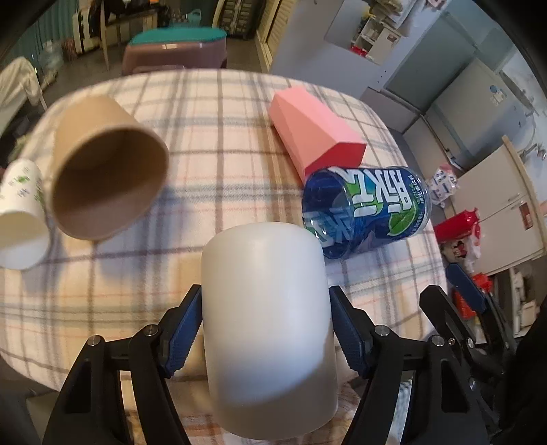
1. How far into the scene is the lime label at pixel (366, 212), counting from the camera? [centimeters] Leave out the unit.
11.5
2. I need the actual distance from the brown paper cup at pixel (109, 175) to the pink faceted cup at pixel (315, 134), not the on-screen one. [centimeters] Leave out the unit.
17.8
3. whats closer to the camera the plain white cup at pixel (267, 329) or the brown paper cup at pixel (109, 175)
plain white cup
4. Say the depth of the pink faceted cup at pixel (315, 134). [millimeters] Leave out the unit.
149
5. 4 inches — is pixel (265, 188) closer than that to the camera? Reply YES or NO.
NO
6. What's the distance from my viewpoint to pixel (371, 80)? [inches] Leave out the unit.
36.5
